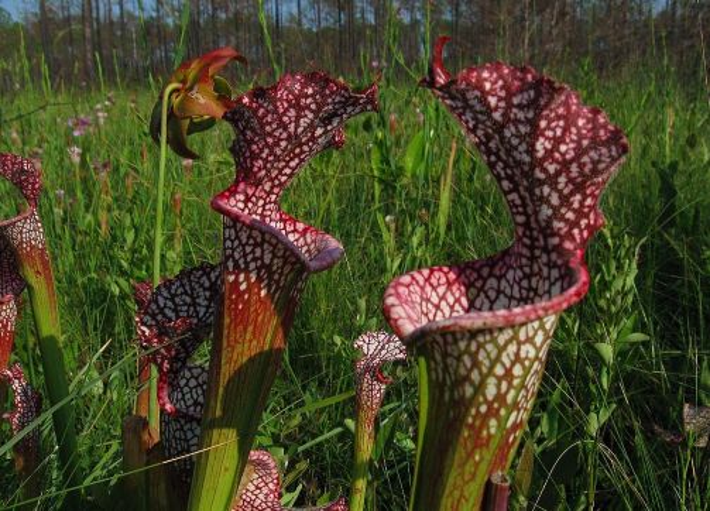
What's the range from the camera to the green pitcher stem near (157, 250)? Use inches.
It's 18.6 in away.
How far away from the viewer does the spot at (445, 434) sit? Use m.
The spot at (445, 434) sits about 0.370 m away.
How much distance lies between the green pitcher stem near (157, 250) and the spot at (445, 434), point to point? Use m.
I'd say 0.172 m.
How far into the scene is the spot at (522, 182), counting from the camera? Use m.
Roughly 0.380 m from the viewpoint.
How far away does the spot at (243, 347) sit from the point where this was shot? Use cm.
It's about 41.5 cm away.
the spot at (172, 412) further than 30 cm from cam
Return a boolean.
True
